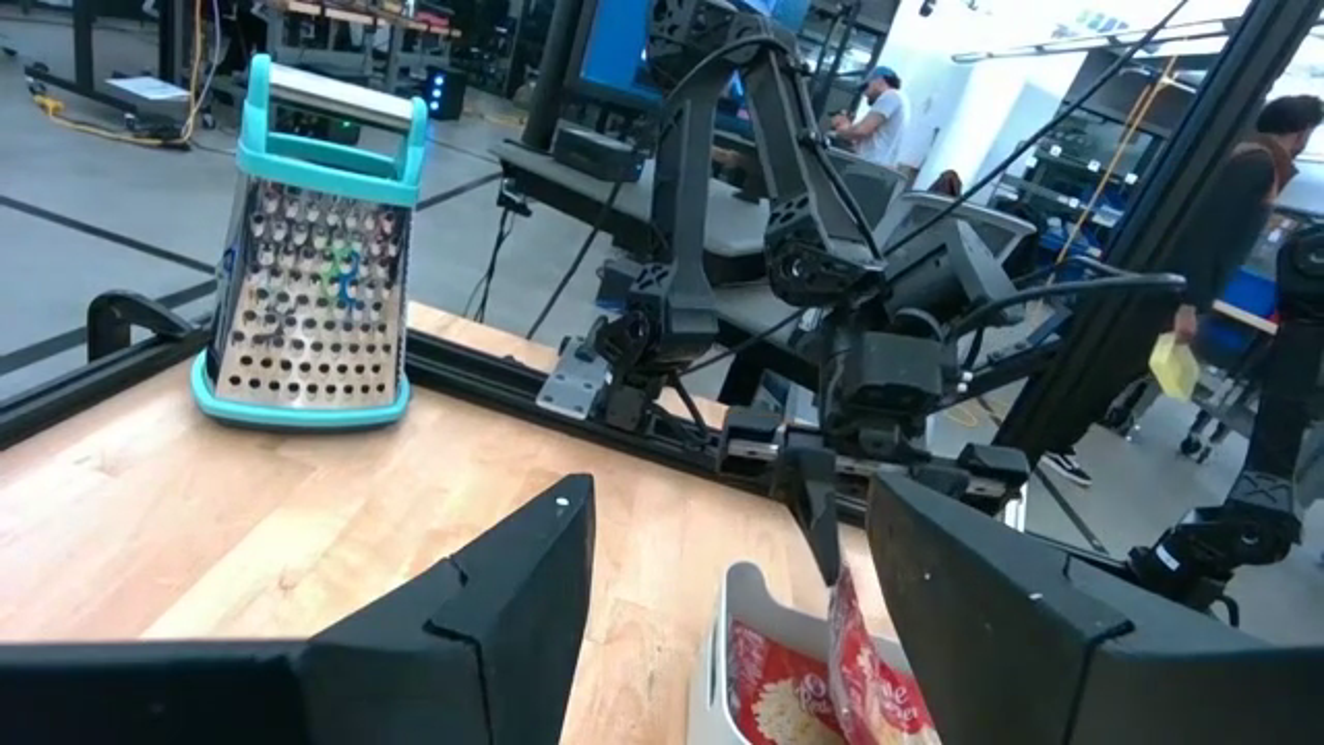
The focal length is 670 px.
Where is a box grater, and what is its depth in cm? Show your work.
Location: (301, 363)
Edge pixels: (292, 427), (357, 87)
Size in pixels = √((357 − 292)² + (427 − 87)²) = 346 px
Real size ≈ 24.9 cm
Depth = focal length × real size / size in pixels = 670 × 24.9 / 346 = 48.2 cm
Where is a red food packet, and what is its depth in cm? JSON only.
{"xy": [778, 681], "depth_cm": 38.2}
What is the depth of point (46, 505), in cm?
38.8
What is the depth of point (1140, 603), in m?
0.064
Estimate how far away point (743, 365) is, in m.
0.925
